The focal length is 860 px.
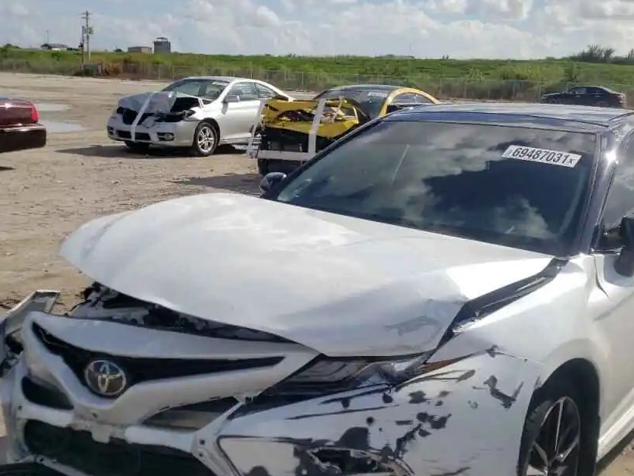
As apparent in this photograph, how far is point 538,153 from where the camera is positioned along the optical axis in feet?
12.7

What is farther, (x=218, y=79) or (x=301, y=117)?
(x=218, y=79)

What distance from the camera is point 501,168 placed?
3834mm

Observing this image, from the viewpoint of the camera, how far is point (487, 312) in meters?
2.77

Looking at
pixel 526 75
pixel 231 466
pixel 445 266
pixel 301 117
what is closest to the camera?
pixel 231 466

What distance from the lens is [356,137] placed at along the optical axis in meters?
4.60

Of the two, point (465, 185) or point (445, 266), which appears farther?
point (465, 185)

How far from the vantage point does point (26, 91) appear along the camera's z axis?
1402 inches

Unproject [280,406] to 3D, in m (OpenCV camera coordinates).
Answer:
(-0.10, 0.48, 2.44)

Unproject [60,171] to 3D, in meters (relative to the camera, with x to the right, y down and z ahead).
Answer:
(-3.83, -0.98, 13.21)

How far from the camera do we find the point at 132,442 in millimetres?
2574

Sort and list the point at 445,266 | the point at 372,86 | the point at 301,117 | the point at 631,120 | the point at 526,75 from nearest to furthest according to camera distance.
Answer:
the point at 445,266 < the point at 631,120 < the point at 301,117 < the point at 372,86 < the point at 526,75

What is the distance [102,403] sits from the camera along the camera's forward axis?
8.62 feet

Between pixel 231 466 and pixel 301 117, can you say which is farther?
pixel 301 117

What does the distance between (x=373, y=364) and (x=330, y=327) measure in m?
0.17

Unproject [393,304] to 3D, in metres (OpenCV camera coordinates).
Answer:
(0.23, 0.20, 2.60)

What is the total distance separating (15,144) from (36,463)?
1080 cm

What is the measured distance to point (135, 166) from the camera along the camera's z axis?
14.2 metres

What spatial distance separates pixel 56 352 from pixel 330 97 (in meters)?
11.0

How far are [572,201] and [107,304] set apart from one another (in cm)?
192

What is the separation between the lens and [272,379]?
2490 millimetres

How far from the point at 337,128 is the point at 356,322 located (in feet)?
32.2

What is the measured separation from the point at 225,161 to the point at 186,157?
820mm
